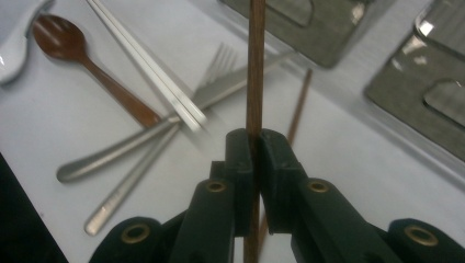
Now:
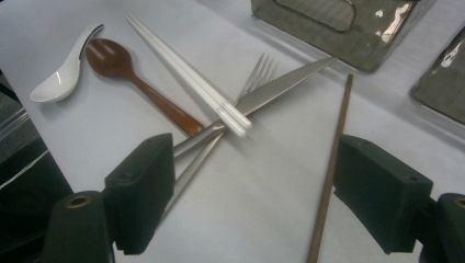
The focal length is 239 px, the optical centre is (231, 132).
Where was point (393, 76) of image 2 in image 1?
[350, 72]
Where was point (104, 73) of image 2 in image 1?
[54, 55]
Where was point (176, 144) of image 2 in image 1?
[130, 135]
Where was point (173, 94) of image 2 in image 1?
[130, 82]
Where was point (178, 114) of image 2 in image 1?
[133, 103]
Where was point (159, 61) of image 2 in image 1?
[117, 45]
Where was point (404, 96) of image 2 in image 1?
[357, 94]
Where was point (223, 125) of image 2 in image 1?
[178, 118]
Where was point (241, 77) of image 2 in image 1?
[202, 66]
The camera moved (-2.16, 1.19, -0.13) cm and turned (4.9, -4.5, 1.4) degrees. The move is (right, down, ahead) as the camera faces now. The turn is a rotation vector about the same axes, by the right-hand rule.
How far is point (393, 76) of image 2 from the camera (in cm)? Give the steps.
Same point in image 1: (350, 72)
Lens distortion: small
Corrected for the turn = (350, 72) rotated by (-4.9, 4.5, -1.4) degrees = (371, 88)
Parallax in x = 371 - 393 = -22 px
Pixels from centre = 371 - 231 = 140 px
Depth = (focal length * move right - pixels from centre * move ahead) / parallax = (239 * (-2.16) - 140 * (-0.13)) / (-22) = (-516.24 - (-18.2)) / (-22) = -498.04 / (-22) = 22.6 cm
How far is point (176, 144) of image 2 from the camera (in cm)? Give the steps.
Same point in image 1: (130, 135)
Lens distortion: small
Corrected for the turn = (130, 135) rotated by (-4.9, 4.5, -1.4) degrees = (151, 157)
Parallax in x = 151 - 176 = -25 px
Pixels from centre = 151 - 231 = -80 px
Depth = (focal length * move right - pixels from centre * move ahead) / parallax = (239 * (-2.16) - (-80) * (-0.13)) / (-25) = (-516.24 - 10.4) / (-25) = -526.64 / (-25) = 21.1 cm
